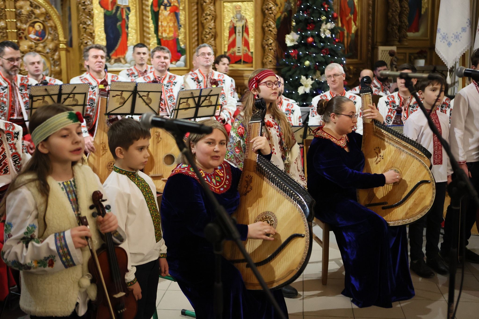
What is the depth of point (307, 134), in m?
4.754
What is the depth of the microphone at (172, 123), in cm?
153.2
